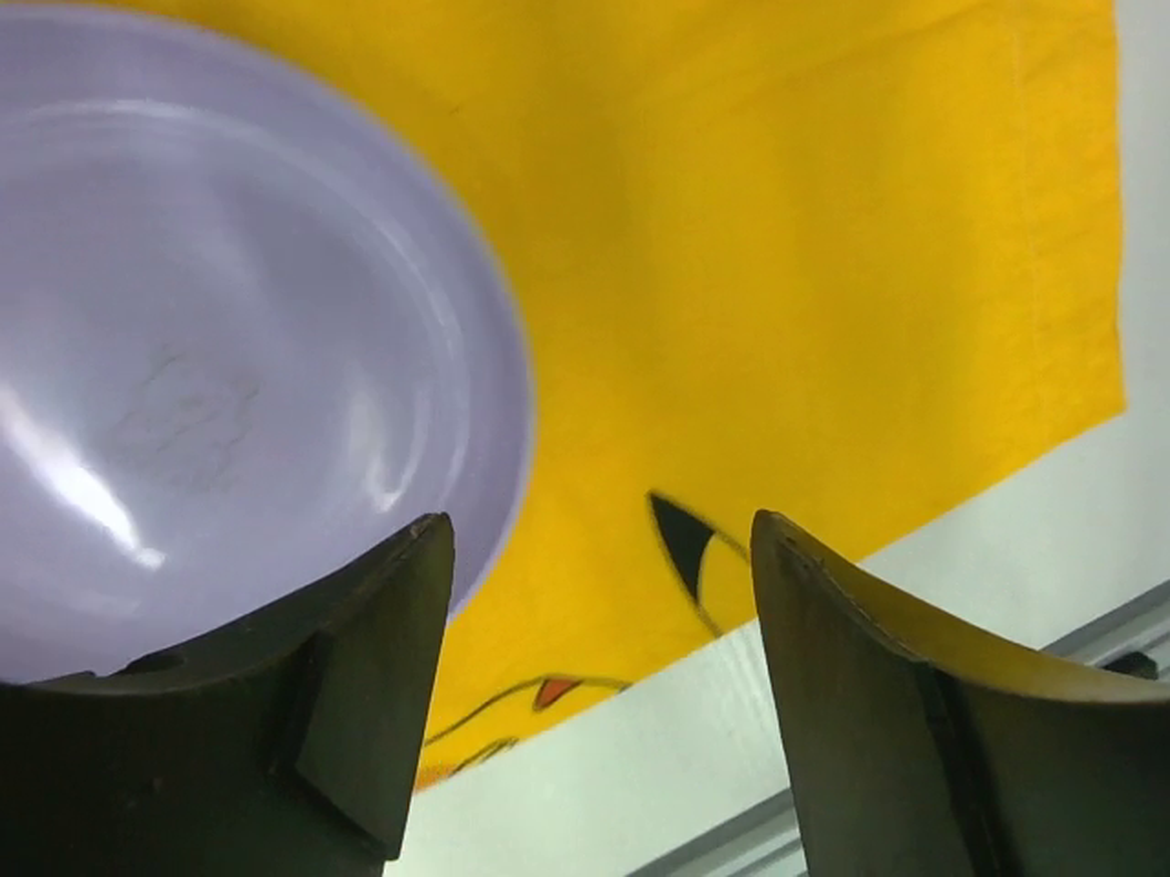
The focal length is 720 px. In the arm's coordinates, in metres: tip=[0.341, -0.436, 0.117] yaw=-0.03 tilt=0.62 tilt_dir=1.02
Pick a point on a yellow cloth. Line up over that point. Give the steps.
Yellow cloth: at (807, 236)
Going straight down, the gripper lands at: (503, 405)
Offset right in the image ≈ 0.108 m
Offset up in the image ≈ 0.050 m
Image right, in the arm's axes = (cos(yaw), sin(yaw)) = (cos(-0.03), sin(-0.03)) = (1.000, -0.030)
Image up, in the arm's axes = (-sin(yaw), cos(yaw)) = (0.030, 1.000)
Move = offset right * image right + offset up * image up = 0.108 * (1.000, -0.030) + 0.050 * (0.030, 1.000) = (0.110, 0.047) m
Target = tip + move = (0.341, -0.436) + (0.110, 0.047) = (0.451, -0.389) m
Distance to move = sqrt(0.110^2 + 0.047^2) = 0.120 m
Lined up before moving (within 0.02 m)? 0.120 >= 0.02, so no
